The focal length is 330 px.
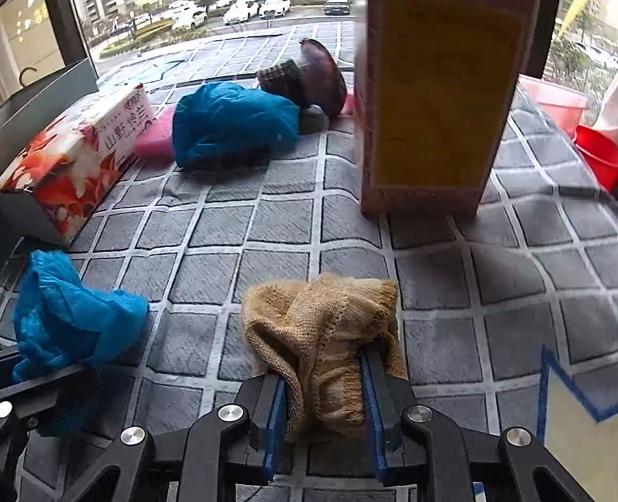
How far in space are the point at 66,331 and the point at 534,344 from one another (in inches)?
8.24

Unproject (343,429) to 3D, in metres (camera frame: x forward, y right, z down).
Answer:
(0.098, 0.011, 0.060)

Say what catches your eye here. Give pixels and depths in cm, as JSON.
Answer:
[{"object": "tan sock", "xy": [323, 329], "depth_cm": 10.1}]

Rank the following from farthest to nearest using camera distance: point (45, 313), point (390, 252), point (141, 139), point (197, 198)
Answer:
1. point (141, 139)
2. point (197, 198)
3. point (390, 252)
4. point (45, 313)

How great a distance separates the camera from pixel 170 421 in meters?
0.12

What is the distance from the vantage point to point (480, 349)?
5.22 inches

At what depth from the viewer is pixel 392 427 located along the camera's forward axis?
0.231ft

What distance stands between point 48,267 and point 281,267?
0.386ft

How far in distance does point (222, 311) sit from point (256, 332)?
0.06m

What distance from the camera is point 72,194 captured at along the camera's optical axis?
195 mm

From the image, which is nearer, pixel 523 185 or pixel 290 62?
pixel 523 185

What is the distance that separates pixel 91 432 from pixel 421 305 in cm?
17.8

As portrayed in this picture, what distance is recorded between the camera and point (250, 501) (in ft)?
0.32

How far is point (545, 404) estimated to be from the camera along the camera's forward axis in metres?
0.11

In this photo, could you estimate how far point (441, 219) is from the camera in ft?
0.60

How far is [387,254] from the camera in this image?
17.1 cm

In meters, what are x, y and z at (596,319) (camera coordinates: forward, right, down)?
(0.117, 0.147, 0.033)
